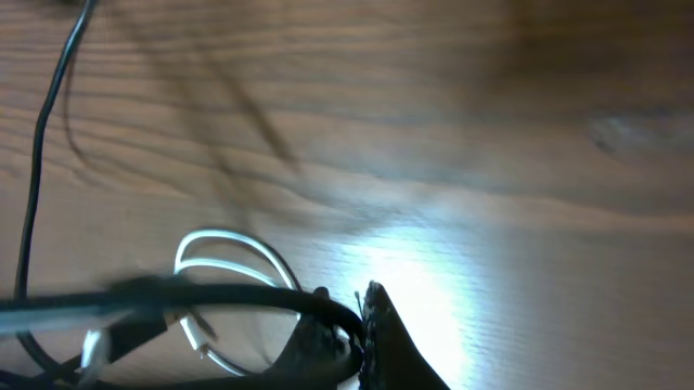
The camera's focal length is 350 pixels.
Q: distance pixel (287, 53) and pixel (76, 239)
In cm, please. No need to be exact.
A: 23
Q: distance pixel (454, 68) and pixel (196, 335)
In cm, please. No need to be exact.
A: 22
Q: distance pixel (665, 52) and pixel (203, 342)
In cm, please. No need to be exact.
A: 27
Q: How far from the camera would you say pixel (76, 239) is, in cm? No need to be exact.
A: 27
